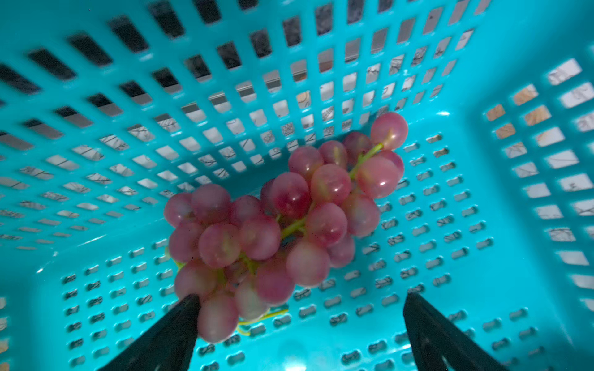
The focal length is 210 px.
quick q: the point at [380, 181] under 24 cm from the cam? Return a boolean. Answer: True
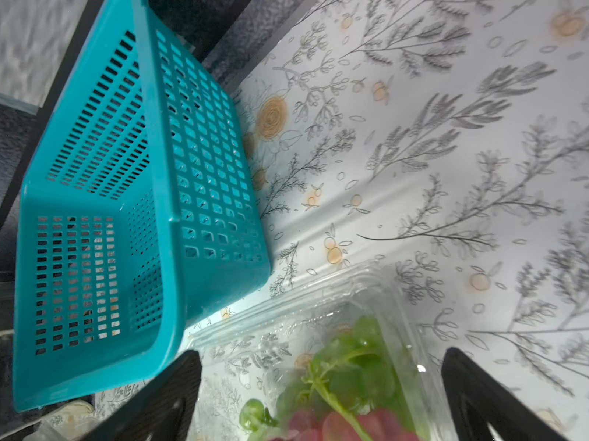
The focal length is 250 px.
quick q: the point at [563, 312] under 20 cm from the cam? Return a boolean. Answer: True
